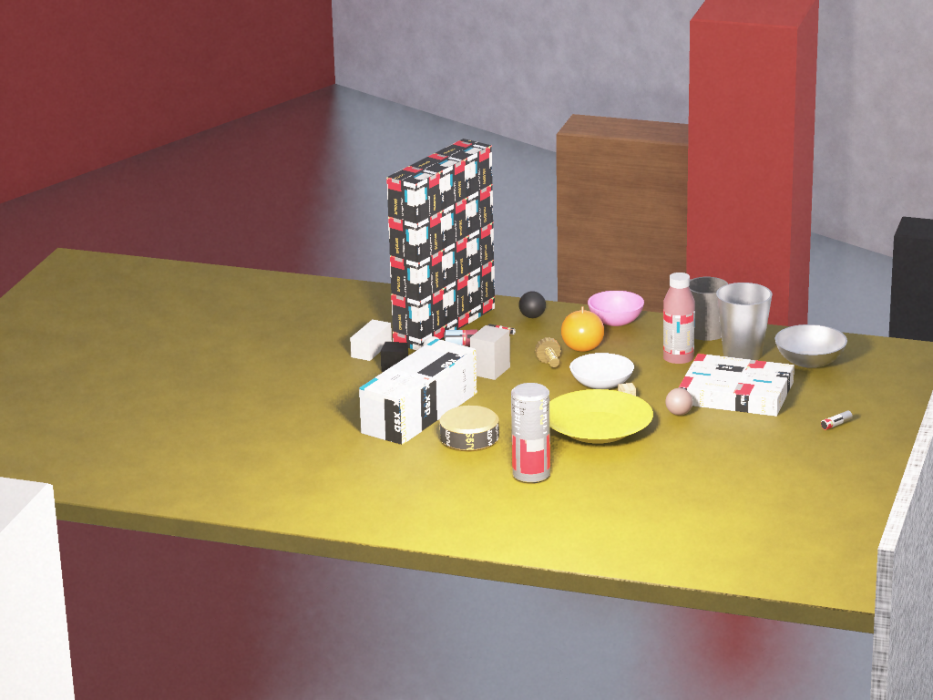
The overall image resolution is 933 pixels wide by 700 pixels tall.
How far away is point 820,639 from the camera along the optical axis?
5.017 meters

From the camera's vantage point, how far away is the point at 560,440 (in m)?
3.763

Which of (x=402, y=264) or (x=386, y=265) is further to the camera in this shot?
(x=386, y=265)

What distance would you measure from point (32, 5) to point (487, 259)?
10.570ft

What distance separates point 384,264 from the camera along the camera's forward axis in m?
6.694

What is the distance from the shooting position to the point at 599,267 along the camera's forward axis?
19.751 feet

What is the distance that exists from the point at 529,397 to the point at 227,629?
1677 millimetres

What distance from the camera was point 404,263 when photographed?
13.112 ft

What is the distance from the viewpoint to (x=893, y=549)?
3259 mm

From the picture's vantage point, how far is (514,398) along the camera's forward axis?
11.814 ft

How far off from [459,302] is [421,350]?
24.1 cm

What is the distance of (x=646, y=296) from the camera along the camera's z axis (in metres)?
6.015

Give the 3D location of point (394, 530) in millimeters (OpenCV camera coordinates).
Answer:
(-98, 243, 3538)

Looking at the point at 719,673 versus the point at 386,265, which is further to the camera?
the point at 386,265

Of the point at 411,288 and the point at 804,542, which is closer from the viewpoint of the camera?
the point at 804,542

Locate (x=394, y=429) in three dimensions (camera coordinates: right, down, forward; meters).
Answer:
(-0.102, 0.114, 3.758)

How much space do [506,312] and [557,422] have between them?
41.8cm
